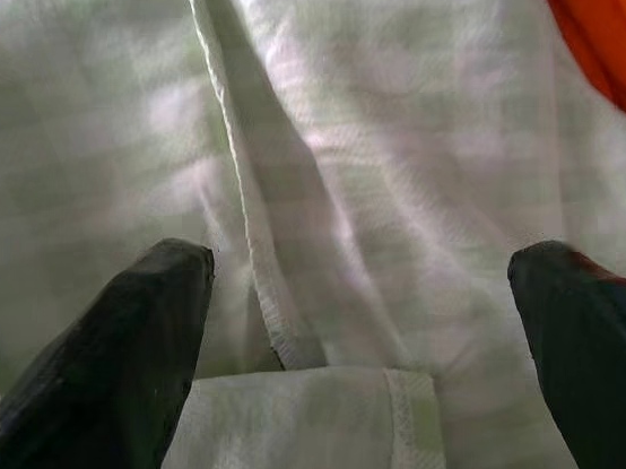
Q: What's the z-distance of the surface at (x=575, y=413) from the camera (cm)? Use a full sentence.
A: In this image, the depth of the surface at (x=575, y=413) is roughly 7.4cm.
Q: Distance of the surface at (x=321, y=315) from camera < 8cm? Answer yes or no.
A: no
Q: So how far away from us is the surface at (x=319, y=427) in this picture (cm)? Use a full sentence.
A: The surface at (x=319, y=427) sits 13.0cm from the camera.
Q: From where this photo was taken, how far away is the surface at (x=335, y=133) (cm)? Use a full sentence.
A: The surface at (x=335, y=133) lies at roughly 14.1cm from the camera.
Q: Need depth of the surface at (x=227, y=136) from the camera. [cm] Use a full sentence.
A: Measured from the camera, the surface at (x=227, y=136) is 14.0cm away.
